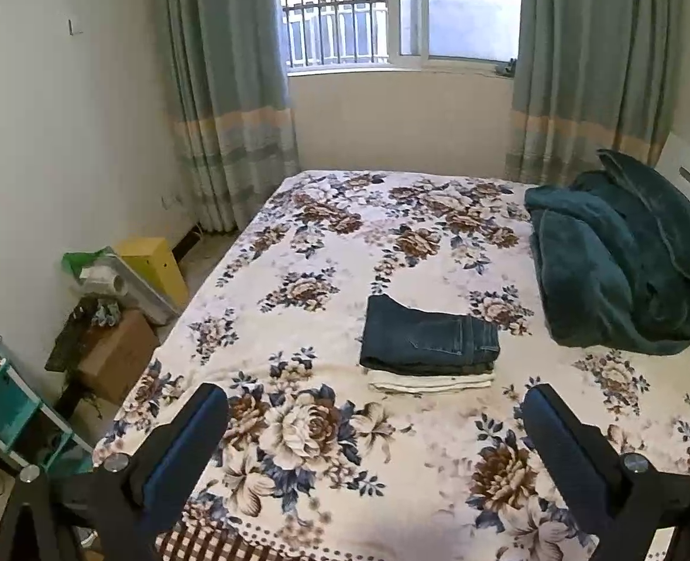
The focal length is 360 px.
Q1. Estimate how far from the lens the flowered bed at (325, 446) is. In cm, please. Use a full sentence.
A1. Relative to the camera, the flowered bed at (325, 446) sits at a depth of 65.3 centimetres.

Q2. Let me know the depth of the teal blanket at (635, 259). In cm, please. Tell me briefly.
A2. The depth of the teal blanket at (635, 259) is 74.0 centimetres.

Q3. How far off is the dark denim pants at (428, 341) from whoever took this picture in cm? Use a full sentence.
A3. The distance from the camera to the dark denim pants at (428, 341) comes out to 75.9 centimetres.

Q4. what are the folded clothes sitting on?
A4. they're on a bed with a floral cover.

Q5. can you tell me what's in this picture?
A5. a bedroom with folded jeans on top of a cream garment on a floral bed, a crumpled blanket to the right, curtains by a window, boxes on the floor to the left, and two dark gripper jaws in the foreground.

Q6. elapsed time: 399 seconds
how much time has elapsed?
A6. 399 seconds

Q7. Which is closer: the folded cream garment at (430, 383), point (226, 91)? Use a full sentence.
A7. Comparing the folded cream garment at (430, 383) and point (226, 91), the smaller distance from the camera belongs to the folded cream garment at (430, 383).

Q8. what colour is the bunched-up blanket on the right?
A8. it's a dark teal.

